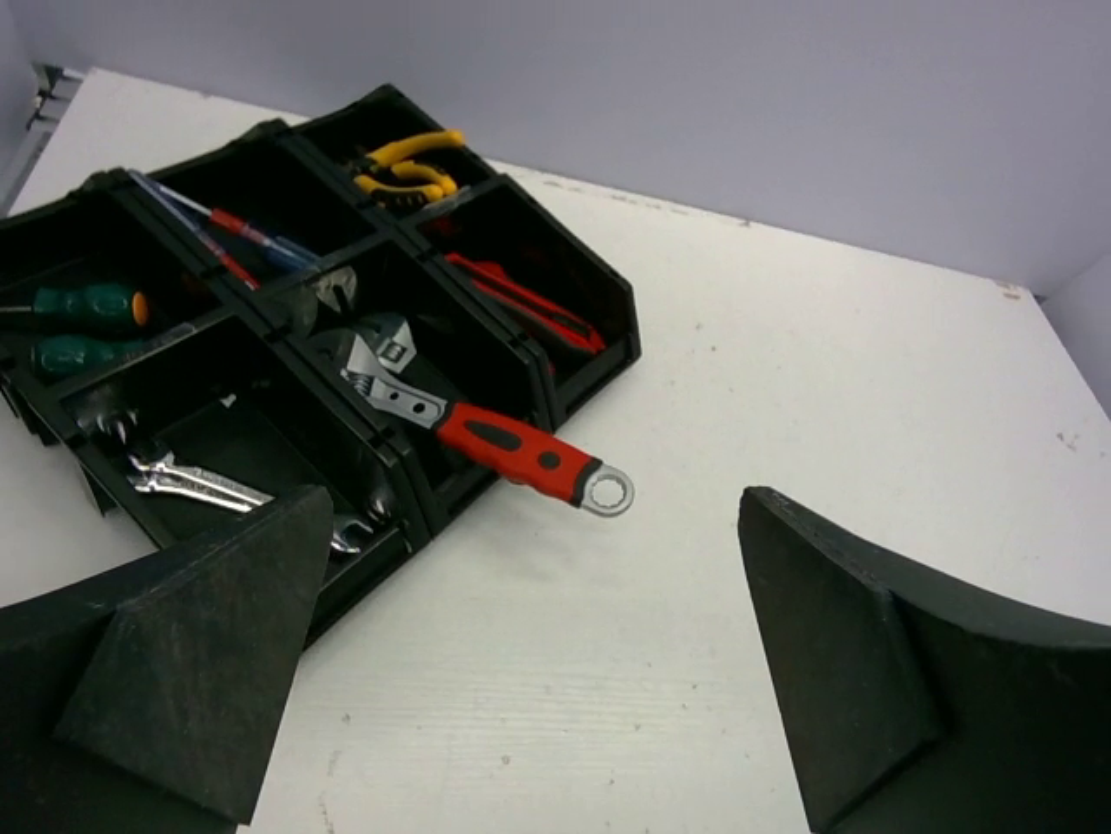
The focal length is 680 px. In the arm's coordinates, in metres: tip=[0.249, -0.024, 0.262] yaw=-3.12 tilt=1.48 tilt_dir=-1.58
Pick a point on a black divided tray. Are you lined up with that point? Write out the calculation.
Black divided tray: at (230, 383)
Where the gripper would land if lowered vertically: (389, 726)
Error right in the image ~ -0.128 m
Error up in the image ~ 0.193 m
Image right, in the arm's axes = (cos(yaw), sin(yaw)) = (cos(-3.12), sin(-3.12)) = (-1.000, -0.022)
Image up, in the arm's axes = (-sin(yaw), cos(yaw)) = (0.022, -1.000)
Move = error right * image right + error up * image up = -0.128 * (-1.000, -0.022) + 0.193 * (0.022, -1.000) = (0.132, -0.190) m
Goal = tip + move = (0.249, -0.024) + (0.132, -0.190) = (0.381, -0.214) m
Distance to move = sqrt(0.132**2 + (-0.190)**2) = 0.231 m
Lined up (within 0.02 m)? 0.231 >= 0.02, so no
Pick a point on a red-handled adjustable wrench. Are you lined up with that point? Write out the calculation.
Red-handled adjustable wrench: at (523, 452)
Where the gripper would land if lowered vertically: (389, 726)
Error right in the image ~ 0.052 m
Error up in the image ~ 0.143 m
Image right, in the arm's axes = (cos(yaw), sin(yaw)) = (cos(-3.12), sin(-3.12)) = (-1.000, -0.022)
Image up, in the arm's axes = (-sin(yaw), cos(yaw)) = (0.022, -1.000)
Move = error right * image right + error up * image up = 0.052 * (-1.000, -0.022) + 0.143 * (0.022, -1.000) = (-0.049, -0.144) m
Goal = tip + move = (0.249, -0.024) + (-0.049, -0.144) = (0.200, -0.168) m
Distance to move = sqrt((-0.049)**2 + (-0.144)**2) = 0.152 m
Lined up (within 0.02 m)? 0.152 >= 0.02, so no
